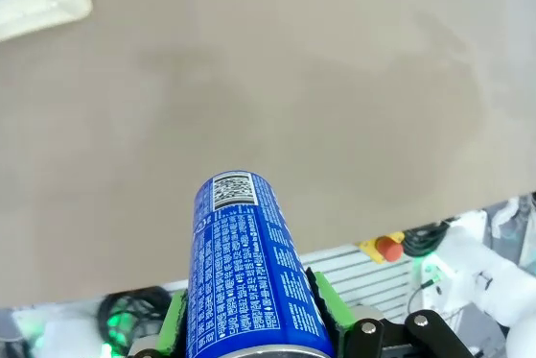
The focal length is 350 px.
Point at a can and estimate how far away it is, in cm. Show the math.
Location: (248, 272)
Endpoints: (187, 296), (314, 296)
Span in the image = 314 - 187 = 127 px
Physical span ≈ 5.1 cm
Depth = focal length × physical span / span in the image = 350 × 5.1 / 127 = 14.1 cm
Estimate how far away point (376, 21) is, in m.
0.38
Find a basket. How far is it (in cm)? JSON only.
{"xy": [7, 1], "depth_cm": 29.1}
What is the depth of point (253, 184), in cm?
19.6
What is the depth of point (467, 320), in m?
2.05
